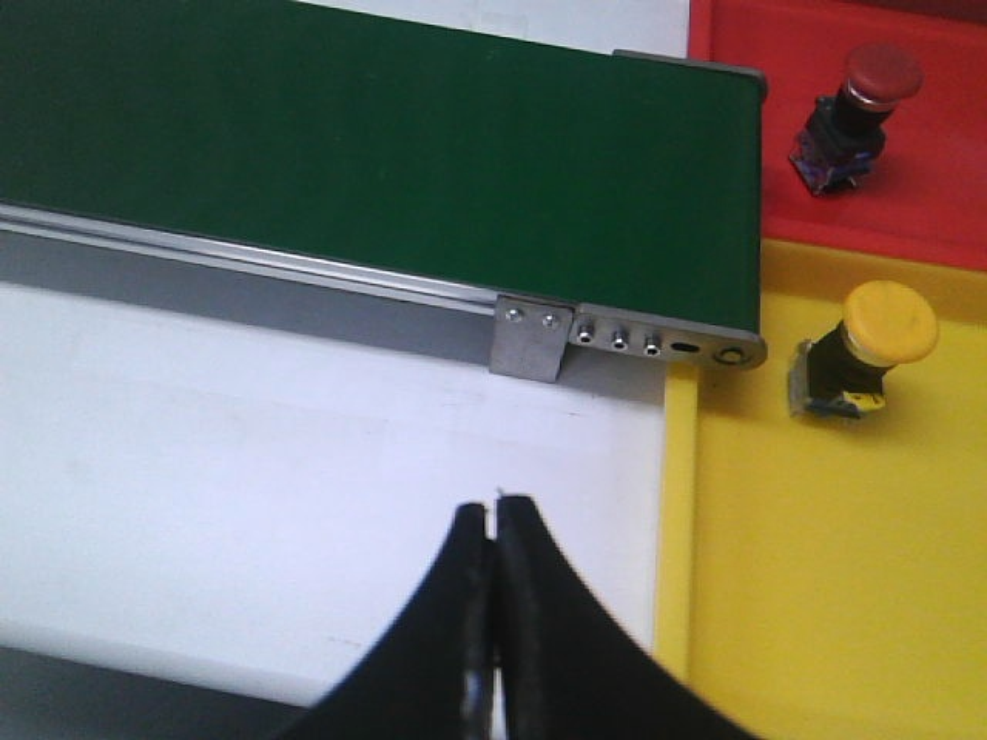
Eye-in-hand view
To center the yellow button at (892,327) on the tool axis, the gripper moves 6.3 inches right and 1.1 inches down.
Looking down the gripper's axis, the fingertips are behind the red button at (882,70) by 12.0 inches.
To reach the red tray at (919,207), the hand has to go right.
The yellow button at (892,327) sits 12.3 inches from the camera.
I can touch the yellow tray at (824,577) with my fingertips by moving 5.6 inches right, 5.5 inches down and 7.2 inches forward.
